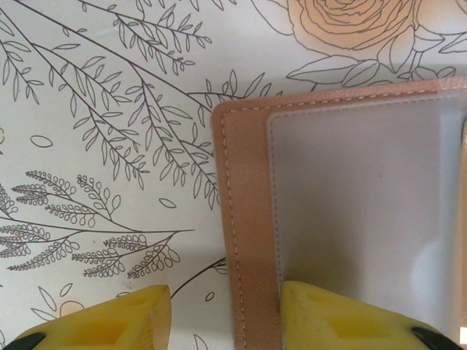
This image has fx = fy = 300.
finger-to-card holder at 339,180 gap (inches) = 2
